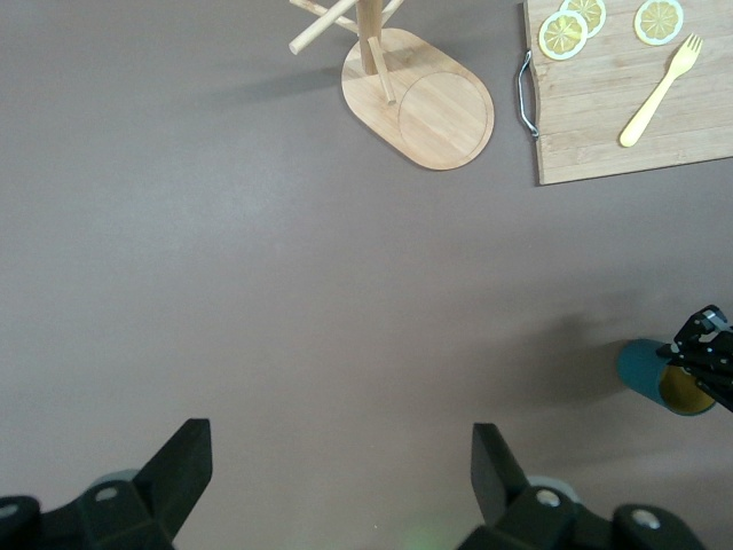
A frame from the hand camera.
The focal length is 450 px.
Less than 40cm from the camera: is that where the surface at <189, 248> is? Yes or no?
no
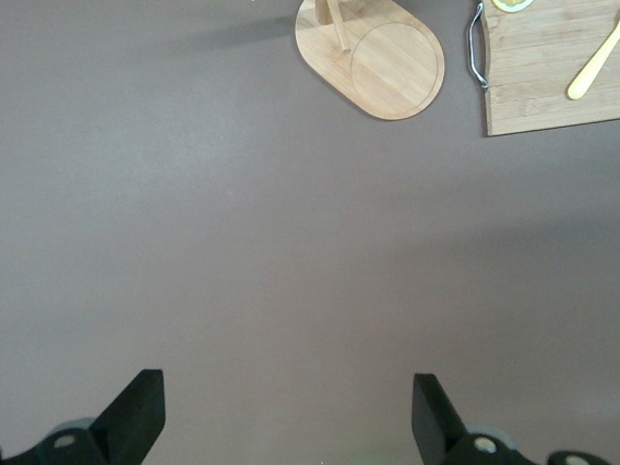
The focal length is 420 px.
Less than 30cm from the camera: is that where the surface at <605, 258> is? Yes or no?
no
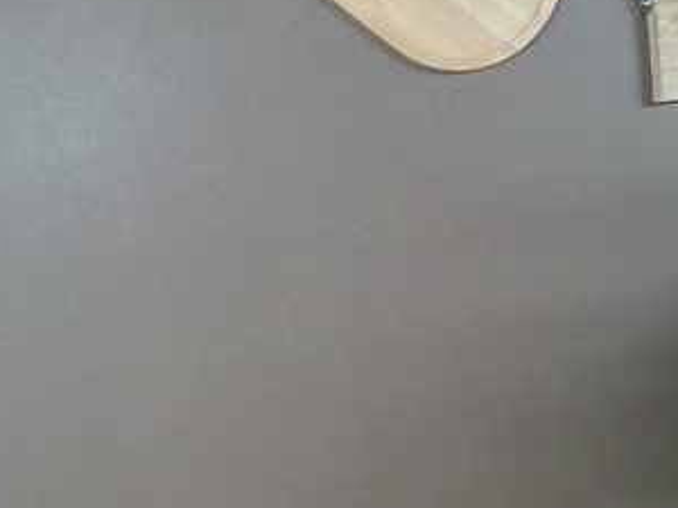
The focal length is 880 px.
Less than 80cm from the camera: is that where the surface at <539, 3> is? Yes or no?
yes
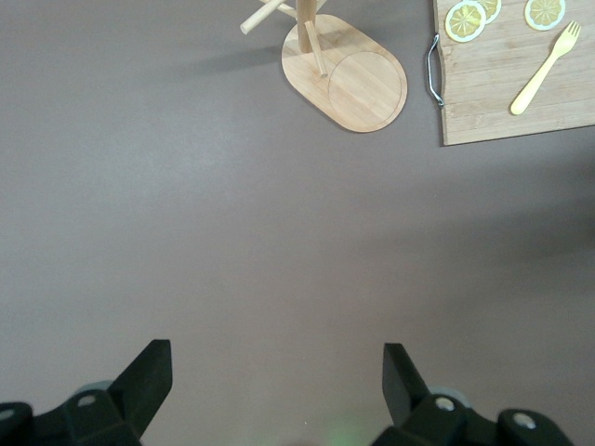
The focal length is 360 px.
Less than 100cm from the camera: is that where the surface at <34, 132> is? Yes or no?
yes
